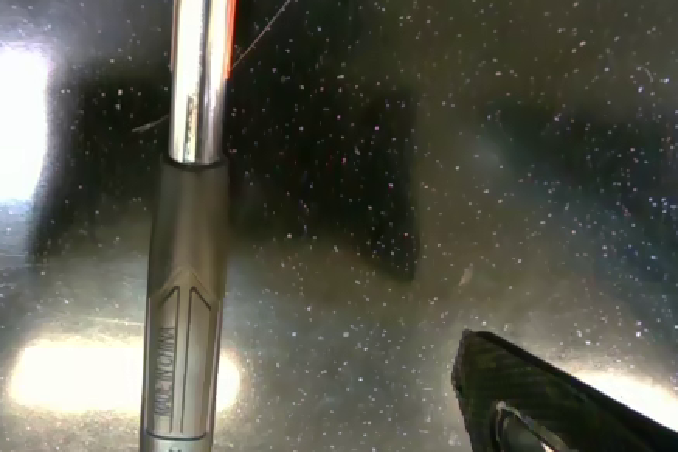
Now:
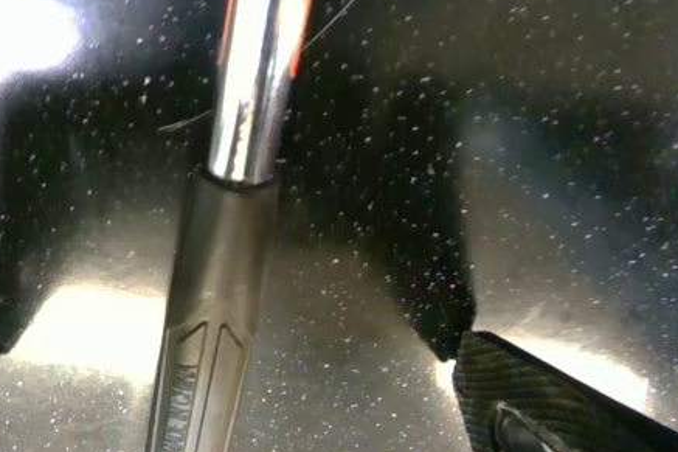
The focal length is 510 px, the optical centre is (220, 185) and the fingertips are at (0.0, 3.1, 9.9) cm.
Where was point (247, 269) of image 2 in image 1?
[208, 240]
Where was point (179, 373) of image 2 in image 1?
[161, 336]
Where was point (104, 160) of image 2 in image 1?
[90, 159]
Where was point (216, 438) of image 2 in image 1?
[199, 398]
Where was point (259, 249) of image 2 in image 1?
[218, 223]
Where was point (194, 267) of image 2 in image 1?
[165, 241]
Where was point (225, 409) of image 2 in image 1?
[204, 369]
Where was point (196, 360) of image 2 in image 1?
[173, 322]
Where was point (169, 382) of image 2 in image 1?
[154, 345]
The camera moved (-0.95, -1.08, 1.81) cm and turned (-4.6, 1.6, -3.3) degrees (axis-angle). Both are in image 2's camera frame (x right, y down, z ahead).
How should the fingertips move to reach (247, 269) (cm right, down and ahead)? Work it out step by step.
Same point in image 1: (208, 240)
Lens distortion: small
Without the rotation = (208, 240) rotated by (4.6, -1.6, 3.3) degrees = (192, 198)
Shift in y = 198 − 269 = -71 px
Pixels from centre = 198 − 185 = 13 px
Depth = (focal length × move down − pixels from centre × move ahead) ÷ shift = (510 × (-1.08) − 13 × 1.81) ÷ (-71) = (-550.8 − 23.53) ÷ (-71) = -574.33 ÷ (-71) = 8.1 cm
Right of the camera = (x − centre x) × depth ÷ focal length = (247 − 220) × 8.1 ÷ 510 = 0.4 cm
Down from the camera = (y − centre y) × depth ÷ focal length = (269 − 185) × 8.1 ÷ 510 = 1.3 cm
From the fingertips = (right, down, depth) − fingertips = (0.4, 1.3, 8.1) − (0.0, 3.1, 9.9) = (0.4, -1.8, -1.8) cm
Would closing now pinch that exact spot? no
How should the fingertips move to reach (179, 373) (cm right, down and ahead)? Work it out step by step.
Same point in image 1: (161, 336)
Lens distortion: small
Without the rotation = (161, 336) rotated by (4.6, -1.6, 3.3) degrees = (141, 289)
Shift in y = 289 − 373 = -84 px
Pixels from centre = 289 − 185 = 104 px
Depth = (focal length × move down − pixels from centre × move ahead) ÷ shift = (510 × (-1.08) − 104 × 1.81) ÷ (-84) = (-550.8 − 188.24) ÷ (-84) = -739.04 ÷ (-84) = 8.8 cm
Right of the camera = (x − centre x) × depth ÷ focal length = (179 − 220) × 8.8 ÷ 510 = -0.7 cm
Down from the camera = (y − centre y) × depth ÷ focal length = (373 − 185) × 8.8 ÷ 510 = 3.2 cm
From the fingertips = (right, down, depth) − fingertips = (-0.7, 3.2, 8.8) − (0.0, 3.1, 9.9) = (-0.7, 0.1, -1.1) cm
Would closing now pinch that exact spot? yes
